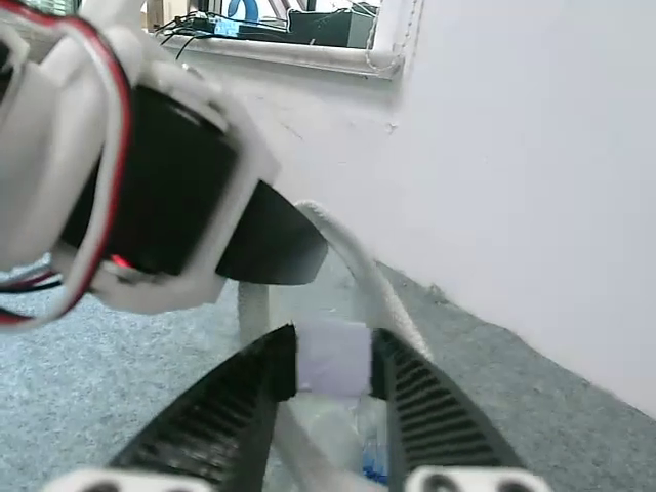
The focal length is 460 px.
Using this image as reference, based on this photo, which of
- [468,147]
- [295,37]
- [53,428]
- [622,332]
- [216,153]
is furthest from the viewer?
[295,37]

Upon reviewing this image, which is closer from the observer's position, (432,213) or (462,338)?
(462,338)

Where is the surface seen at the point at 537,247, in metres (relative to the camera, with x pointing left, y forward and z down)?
(-0.198, 0.458, 0.001)

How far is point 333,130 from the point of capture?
0.700 meters

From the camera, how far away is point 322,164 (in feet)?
2.384

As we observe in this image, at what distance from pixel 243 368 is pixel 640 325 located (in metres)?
0.396

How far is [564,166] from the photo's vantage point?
0.436 m

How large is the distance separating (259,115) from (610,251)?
652mm

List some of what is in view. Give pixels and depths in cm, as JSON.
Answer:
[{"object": "small pale block", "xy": [331, 367], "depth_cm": 11.5}]

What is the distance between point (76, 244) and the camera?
95mm

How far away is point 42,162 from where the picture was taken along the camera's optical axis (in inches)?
3.51

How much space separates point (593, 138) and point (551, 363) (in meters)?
0.207

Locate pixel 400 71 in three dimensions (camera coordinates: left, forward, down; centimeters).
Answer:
(-7.9, 58.7, -22.3)

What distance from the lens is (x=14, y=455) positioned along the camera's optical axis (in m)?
0.263

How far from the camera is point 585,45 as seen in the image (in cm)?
41.5

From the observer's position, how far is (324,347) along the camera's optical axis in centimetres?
11.6

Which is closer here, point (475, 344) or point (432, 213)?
point (475, 344)

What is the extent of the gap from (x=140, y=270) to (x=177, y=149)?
2.8cm
